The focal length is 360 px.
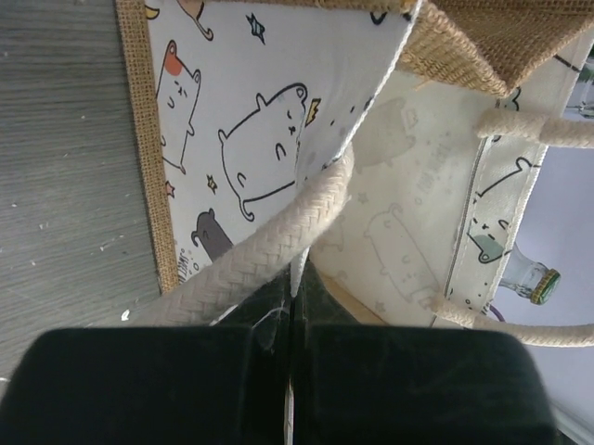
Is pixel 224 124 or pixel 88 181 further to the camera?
pixel 88 181

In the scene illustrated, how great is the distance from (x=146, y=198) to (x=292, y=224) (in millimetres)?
164

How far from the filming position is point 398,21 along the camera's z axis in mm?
79

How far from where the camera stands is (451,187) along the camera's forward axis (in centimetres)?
20.2

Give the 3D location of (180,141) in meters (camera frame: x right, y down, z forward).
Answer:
(-0.061, -0.043, 0.190)

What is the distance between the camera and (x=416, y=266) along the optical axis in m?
0.23

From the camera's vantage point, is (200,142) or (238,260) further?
(200,142)

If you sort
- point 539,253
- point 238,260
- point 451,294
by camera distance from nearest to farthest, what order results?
1. point 238,260
2. point 451,294
3. point 539,253

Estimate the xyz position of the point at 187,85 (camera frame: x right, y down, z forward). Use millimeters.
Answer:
(-51, -65, 169)

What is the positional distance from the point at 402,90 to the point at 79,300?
0.23 metres

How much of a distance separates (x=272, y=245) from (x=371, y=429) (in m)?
0.06

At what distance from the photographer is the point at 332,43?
10.0cm

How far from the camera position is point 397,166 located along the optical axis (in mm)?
225

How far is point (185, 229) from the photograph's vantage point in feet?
0.72

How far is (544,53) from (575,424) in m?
0.73

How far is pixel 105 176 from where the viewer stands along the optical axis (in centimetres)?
20.1

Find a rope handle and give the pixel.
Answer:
[269,250]

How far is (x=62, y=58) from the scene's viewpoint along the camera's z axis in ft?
0.55
